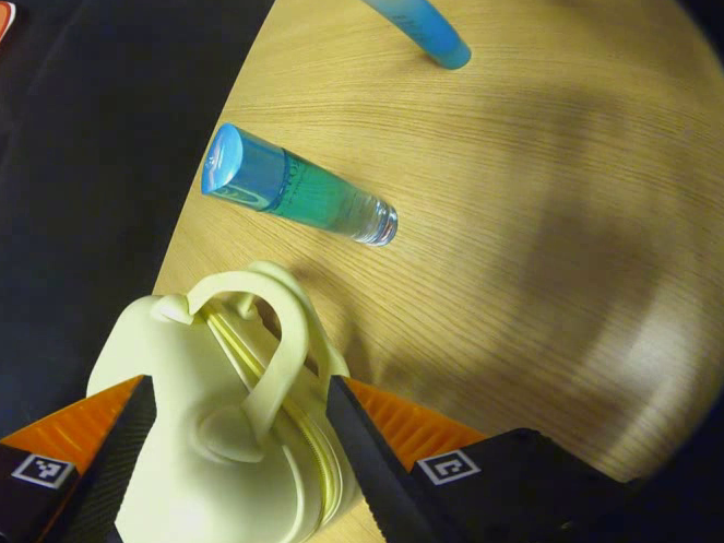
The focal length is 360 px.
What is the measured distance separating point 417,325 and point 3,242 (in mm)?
554

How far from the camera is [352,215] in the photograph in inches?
9.01

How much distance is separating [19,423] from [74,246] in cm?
51.1

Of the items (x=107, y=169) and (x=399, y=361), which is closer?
(x=399, y=361)

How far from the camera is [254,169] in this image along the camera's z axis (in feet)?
0.512

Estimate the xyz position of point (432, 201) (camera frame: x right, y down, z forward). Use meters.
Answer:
(0.056, -0.057, 0.257)

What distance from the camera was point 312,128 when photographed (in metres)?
0.352

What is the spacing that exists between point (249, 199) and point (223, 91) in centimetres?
45.2

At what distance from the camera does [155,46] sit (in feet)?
1.118

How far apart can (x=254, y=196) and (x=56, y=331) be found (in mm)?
559

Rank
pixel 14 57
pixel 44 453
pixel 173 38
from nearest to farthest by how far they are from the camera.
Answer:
pixel 44 453 < pixel 14 57 < pixel 173 38

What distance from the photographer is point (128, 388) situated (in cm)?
11.0

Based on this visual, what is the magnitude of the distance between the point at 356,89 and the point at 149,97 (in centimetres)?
33.4

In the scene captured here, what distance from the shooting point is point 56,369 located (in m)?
0.451

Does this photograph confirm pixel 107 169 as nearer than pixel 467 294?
No

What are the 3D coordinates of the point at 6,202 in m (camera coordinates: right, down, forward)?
(-0.482, -0.099, 0.285)

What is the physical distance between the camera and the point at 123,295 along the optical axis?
50.6cm

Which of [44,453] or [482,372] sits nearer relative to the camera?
[44,453]

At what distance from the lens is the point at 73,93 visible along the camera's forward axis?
0.300 m

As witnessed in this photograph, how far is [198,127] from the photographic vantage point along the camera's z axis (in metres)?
0.475

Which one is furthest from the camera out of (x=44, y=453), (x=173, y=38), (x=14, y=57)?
(x=173, y=38)

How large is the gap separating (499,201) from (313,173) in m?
0.127

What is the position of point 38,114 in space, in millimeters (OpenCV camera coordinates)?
(-424, -247, 275)
